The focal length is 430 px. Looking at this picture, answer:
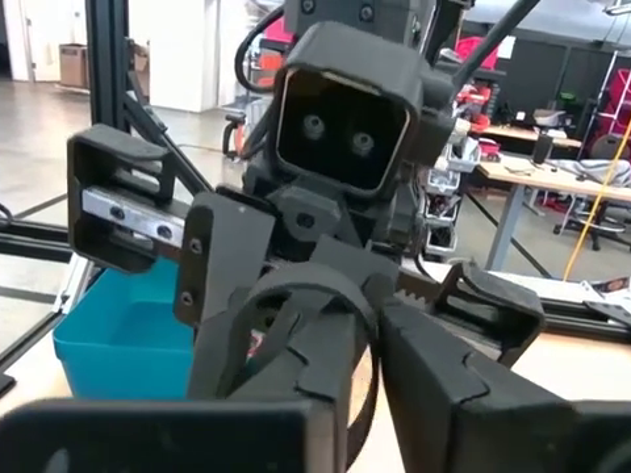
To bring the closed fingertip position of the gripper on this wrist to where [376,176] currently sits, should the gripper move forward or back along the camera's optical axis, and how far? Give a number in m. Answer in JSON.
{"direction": "forward", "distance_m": 0.044}

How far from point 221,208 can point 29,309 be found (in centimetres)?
201.4

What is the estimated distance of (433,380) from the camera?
0.067m

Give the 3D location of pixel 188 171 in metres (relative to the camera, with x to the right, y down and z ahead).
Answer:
(-0.159, -0.081, 0.536)

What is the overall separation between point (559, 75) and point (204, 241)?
4156 millimetres

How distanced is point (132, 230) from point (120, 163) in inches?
1.04

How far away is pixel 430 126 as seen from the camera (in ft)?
0.481

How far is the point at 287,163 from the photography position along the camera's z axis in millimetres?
157

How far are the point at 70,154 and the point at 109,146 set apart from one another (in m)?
0.018

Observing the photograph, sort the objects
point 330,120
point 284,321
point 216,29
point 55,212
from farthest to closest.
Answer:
point 216,29 → point 55,212 → point 330,120 → point 284,321

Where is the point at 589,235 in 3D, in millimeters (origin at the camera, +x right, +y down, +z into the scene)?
(2319, -6, 3542)

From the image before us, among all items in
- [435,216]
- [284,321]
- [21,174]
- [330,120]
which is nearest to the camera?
[284,321]

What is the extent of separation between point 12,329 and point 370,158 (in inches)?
76.14

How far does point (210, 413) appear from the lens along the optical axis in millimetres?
35

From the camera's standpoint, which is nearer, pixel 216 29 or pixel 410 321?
pixel 410 321

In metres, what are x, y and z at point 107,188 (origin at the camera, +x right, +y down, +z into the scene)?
(-0.081, -0.019, 0.167)

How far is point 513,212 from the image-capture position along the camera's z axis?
2.429 m

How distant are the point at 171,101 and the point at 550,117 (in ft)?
12.760

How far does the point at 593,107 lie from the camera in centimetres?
346.9

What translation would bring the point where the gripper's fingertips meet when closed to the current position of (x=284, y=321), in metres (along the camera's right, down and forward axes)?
(-0.021, 0.005, 0.014)

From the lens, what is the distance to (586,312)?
60.4 centimetres

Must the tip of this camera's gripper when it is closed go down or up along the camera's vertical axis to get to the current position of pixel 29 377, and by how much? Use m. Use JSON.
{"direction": "down", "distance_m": 0.107}

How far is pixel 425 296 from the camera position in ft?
0.529

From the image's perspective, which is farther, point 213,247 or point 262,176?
point 262,176

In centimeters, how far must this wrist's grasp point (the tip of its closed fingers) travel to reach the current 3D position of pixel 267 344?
2.9

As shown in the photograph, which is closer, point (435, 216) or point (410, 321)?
point (410, 321)

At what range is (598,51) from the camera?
3.450m
